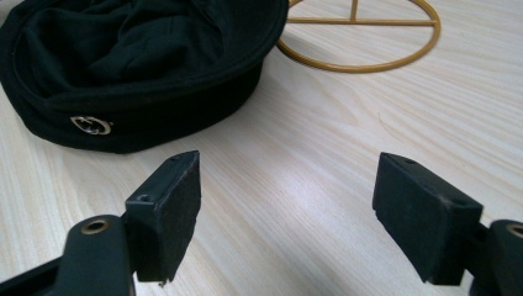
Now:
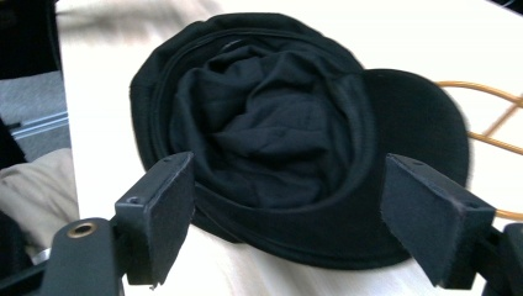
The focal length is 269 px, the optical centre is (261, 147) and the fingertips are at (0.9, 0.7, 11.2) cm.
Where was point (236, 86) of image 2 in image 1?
[100, 21]
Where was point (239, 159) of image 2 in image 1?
[116, 84]
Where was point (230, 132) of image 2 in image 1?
[100, 60]
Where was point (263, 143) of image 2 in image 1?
[129, 59]
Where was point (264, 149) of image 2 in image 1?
[131, 64]
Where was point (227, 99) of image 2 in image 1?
[96, 35]
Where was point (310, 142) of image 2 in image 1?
[171, 45]
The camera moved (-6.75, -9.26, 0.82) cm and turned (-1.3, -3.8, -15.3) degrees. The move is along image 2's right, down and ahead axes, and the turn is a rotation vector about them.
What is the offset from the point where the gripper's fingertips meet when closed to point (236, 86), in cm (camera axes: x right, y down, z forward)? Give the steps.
In image 1: (100, 21)
Lens distortion: small
With the camera's turn undone = (100, 21) rotated by (1.3, 3.8, 15.3) degrees = (160, -17)
Shift in y = -17 - 86 = -103 px
Pixels from centre = -17 - 147 = -164 px
Depth = (focal length * move down - pixels from centre * move ahead) / shift = (269 * (-9.26) - (-164) * 0.82) / (-103) = (-2490.94 - (-134.48)) / (-103) = -2356.46 / (-103) = 22.9 cm
Right of the camera = (x - centre x) * depth / focal length = (236 - 261) * 22.9 / 269 = -2.1 cm
Down from the camera = (y - centre y) * depth / focal length = (86 - 147) * 22.9 / 269 = -5.2 cm
From the fingertips = (right, down, depth) - fingertips = (-2.1, -5.2, 22.9) - (0.9, 0.7, 11.2) = (-3.0, -5.9, 11.7) cm
Between the fingers? no
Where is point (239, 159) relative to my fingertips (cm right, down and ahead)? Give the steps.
In image 1: (116, 84)
Lens distortion: small
With the camera's turn undone = (116, 84) rotated by (1.3, 3.8, 15.3) degrees = (159, 47)
Shift in y = 47 - 159 = -112 px
Pixels from centre = 47 - 147 = -100 px
Depth = (focal length * move down - pixels from centre * move ahead) / shift = (269 * (-9.26) - (-100) * 0.82) / (-112) = (-2490.94 - (-82)) / (-112) = -2408.94 / (-112) = 21.5 cm
Right of the camera = (x - centre x) * depth / focal length = (239 - 261) * 21.5 / 269 = -1.8 cm
Down from the camera = (y - centre y) * depth / focal length = (159 - 147) * 21.5 / 269 = 1.0 cm
From the fingertips = (right, down, depth) - fingertips = (-1.8, 1.0, 21.5) - (0.9, 0.7, 11.2) = (-2.7, 0.3, 10.3) cm
Between the fingers? no
